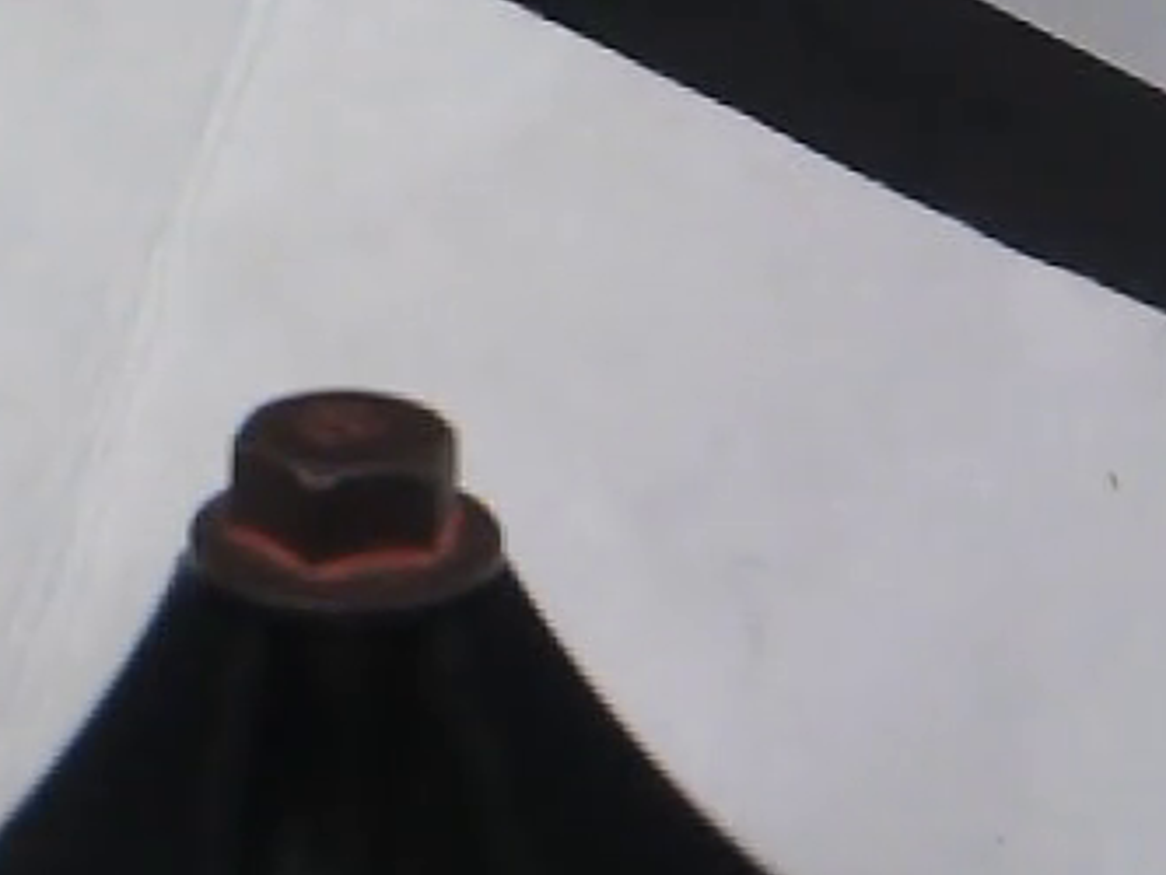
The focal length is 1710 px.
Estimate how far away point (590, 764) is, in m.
0.087
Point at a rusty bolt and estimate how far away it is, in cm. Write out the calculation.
Position in the image: (344, 474)
Endpoints: (232, 477), (456, 477)
Apparent span = 456 − 232 = 224 px
Real span ≈ 1.5 cm
Depth = focal length × real span ÷ apparent span = 1710 × 1.5 ÷ 224 = 11.5 cm
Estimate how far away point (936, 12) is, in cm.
49.1
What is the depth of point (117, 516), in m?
0.355
